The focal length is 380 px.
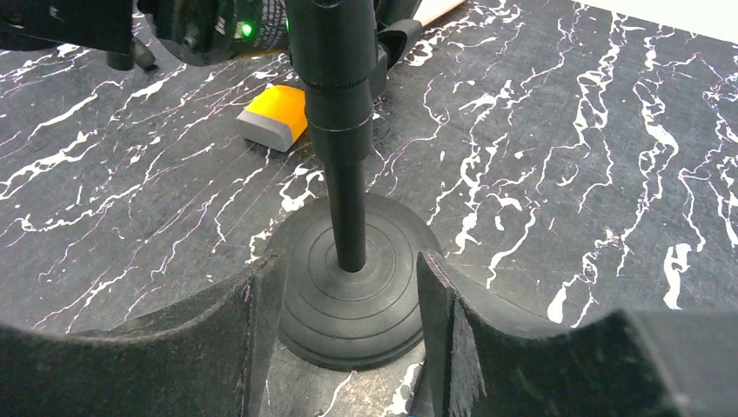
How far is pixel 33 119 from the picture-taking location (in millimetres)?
316

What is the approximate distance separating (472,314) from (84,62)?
0.439 meters

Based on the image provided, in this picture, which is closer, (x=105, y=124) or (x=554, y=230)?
(x=554, y=230)

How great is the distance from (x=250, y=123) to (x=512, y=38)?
27.4 cm

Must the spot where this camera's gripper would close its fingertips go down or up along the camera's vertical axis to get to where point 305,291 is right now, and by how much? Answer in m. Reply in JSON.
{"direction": "down", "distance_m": 0.028}

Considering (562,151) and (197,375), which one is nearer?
(197,375)

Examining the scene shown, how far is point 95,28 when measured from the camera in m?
0.128

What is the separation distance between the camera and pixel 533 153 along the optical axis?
29.1 cm

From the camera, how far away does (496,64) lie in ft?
1.160

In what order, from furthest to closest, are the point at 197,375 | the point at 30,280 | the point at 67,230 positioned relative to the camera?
1. the point at 67,230
2. the point at 30,280
3. the point at 197,375

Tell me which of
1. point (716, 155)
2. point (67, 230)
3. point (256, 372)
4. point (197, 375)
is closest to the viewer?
point (197, 375)

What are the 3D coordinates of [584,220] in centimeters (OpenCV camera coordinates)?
(14.7, 0.5, 25.7)

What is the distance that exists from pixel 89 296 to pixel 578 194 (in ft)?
1.084

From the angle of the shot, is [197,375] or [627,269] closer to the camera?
[197,375]

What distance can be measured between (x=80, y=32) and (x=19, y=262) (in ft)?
0.641

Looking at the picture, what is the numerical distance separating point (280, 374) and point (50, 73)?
36.4 centimetres

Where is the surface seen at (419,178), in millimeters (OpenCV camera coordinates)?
(37, -25, 278)

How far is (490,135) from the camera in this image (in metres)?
0.302

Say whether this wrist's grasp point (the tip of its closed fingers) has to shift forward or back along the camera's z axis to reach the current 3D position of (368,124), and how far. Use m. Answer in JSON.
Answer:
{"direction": "back", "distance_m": 0.022}

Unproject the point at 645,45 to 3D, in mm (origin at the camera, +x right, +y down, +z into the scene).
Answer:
(273, -166, 370)

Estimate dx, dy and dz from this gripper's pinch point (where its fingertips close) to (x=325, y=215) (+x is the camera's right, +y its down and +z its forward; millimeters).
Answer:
(-21, -15, 101)

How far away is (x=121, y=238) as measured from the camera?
251 mm

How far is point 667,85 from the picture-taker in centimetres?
33.6

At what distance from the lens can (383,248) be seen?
23.7cm

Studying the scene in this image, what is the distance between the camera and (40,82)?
0.344 meters

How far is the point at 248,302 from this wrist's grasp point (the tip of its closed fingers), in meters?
0.054

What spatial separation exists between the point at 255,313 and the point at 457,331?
0.188 feet
